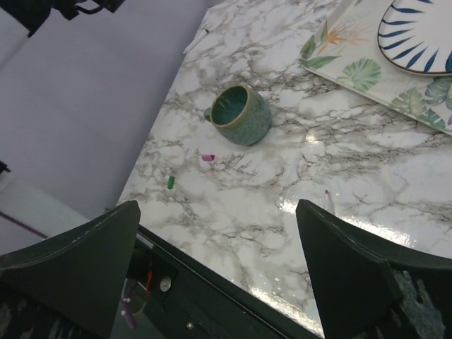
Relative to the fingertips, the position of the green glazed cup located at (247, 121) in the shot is higher.
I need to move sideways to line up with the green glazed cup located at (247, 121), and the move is 4 centimetres right.
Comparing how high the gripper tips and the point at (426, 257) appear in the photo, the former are higher.
